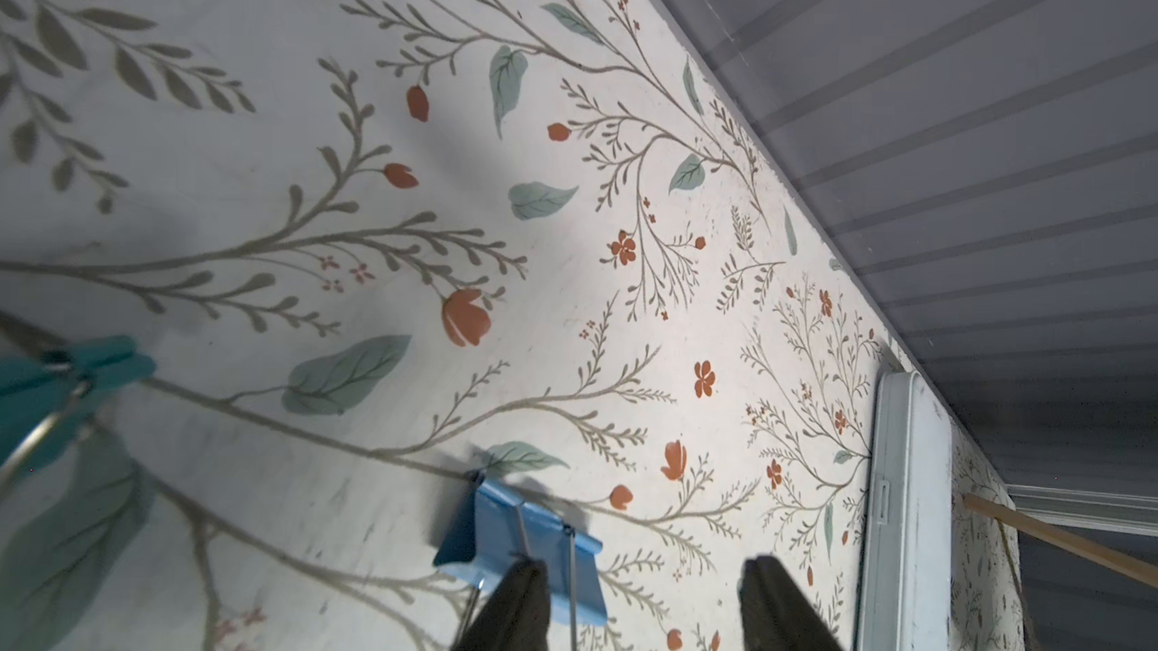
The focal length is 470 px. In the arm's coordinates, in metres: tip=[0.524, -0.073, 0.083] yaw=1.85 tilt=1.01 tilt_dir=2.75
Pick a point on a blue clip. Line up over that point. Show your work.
Blue clip: at (503, 529)
Going straight down, the gripper lands at: (511, 544)
Gap right in the picture: about -0.002 m
Gap up in the picture: about 0.004 m
Picture right, in the arm's axes = (cos(yaw), sin(yaw)) = (cos(1.85), sin(1.85)) = (-0.276, 0.961)
Picture up, in the arm's axes = (-sin(yaw), cos(yaw)) = (-0.961, -0.276)
Move = gap right * picture right + gap up * picture up = -0.002 * (-0.276, 0.961) + 0.004 * (-0.961, -0.276) = (-0.003, -0.003) m
Goal = tip + move = (0.524, -0.073) + (-0.003, -0.003) = (0.521, -0.076) m
Distance to move = sqrt((-0.003)^2 + (-0.003)^2) = 0.004 m
Lined up before moving (within 0.02 m)? 0.004 < 0.02, so yes
